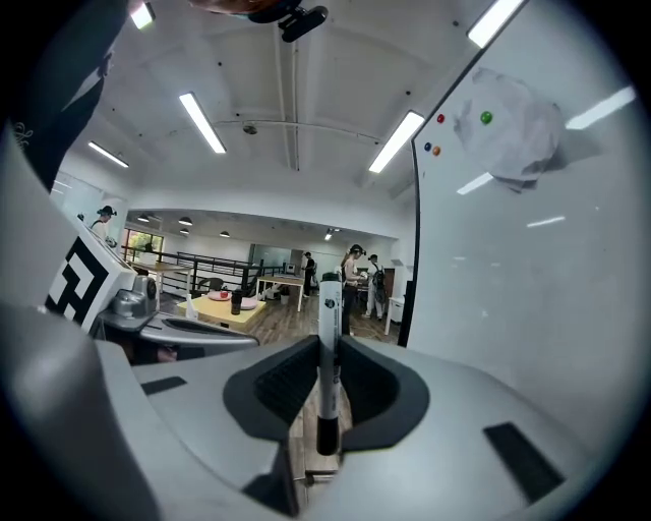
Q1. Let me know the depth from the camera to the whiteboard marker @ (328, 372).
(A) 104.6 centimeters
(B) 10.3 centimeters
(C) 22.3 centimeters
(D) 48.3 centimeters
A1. (B)

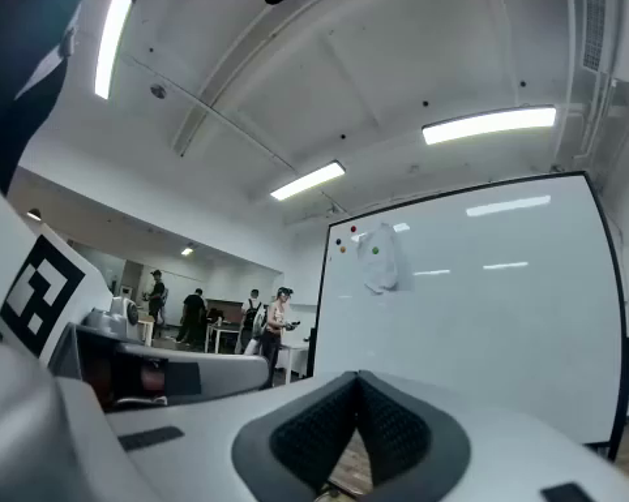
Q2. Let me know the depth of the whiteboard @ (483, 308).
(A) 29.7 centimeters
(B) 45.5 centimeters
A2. (B)

